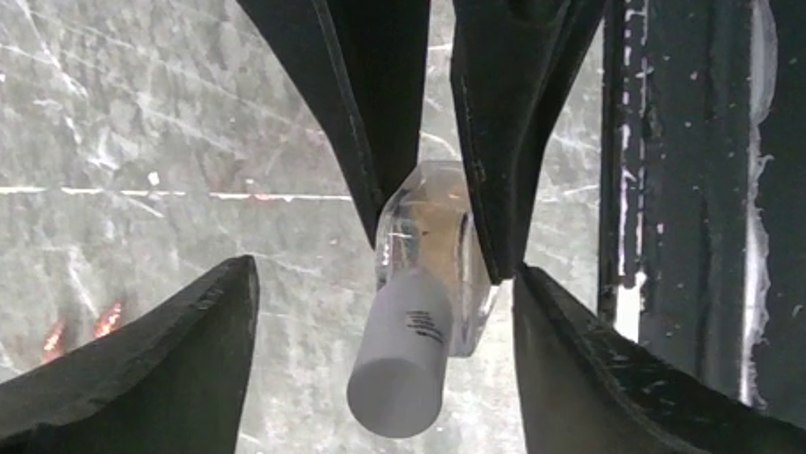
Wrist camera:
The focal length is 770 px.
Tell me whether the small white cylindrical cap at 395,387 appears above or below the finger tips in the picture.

below

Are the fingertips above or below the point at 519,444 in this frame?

above

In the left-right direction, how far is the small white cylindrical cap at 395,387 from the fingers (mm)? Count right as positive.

3

